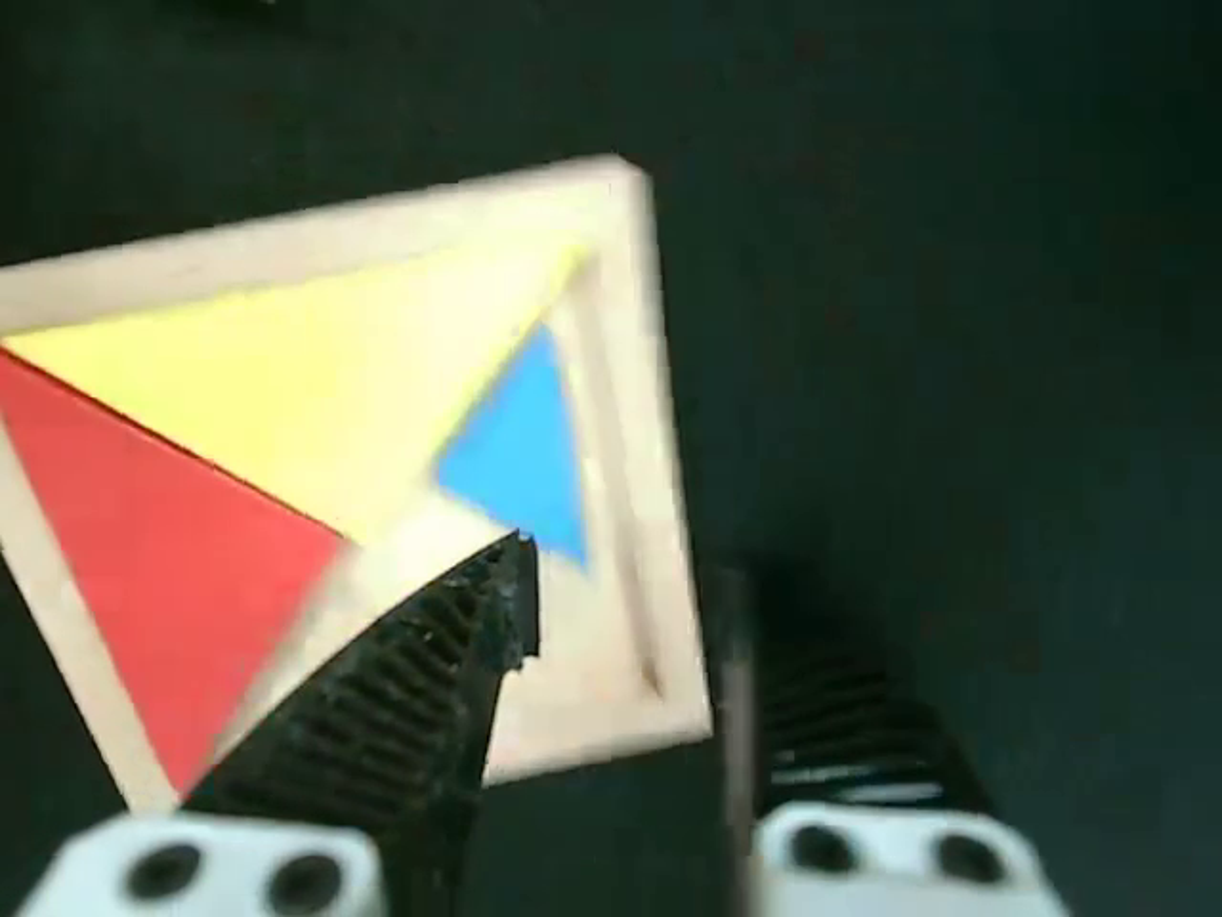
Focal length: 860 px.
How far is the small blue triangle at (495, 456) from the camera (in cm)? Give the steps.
Actual size: about 2.7 cm
Opposite edges: (437, 466), (573, 445)
Size in pixels = sqrt((573 - 437)^2 + (466 - 445)^2) = 138 px
Distance = focal length * actual size / size in pixels = 860 * 2.7 / 138 = 16.8 cm
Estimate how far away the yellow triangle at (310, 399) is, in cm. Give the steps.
Actual size: about 4.6 cm
Opposite edges: (290, 288), (335, 528)
Size in pixels = sqrt((335 - 290)^2 + (528 - 288)^2) = 244 px
Distance = focal length * actual size / size in pixels = 860 * 4.6 / 244 = 16.2 cm
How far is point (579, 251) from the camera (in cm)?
15.5
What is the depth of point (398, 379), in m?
0.16
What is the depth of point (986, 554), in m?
0.20
